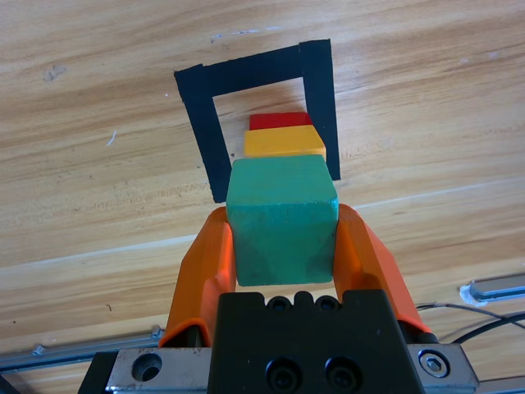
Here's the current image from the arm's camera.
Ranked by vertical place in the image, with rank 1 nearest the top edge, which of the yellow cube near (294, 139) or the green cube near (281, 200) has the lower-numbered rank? the yellow cube
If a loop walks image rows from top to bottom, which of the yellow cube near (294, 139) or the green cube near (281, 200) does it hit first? the yellow cube
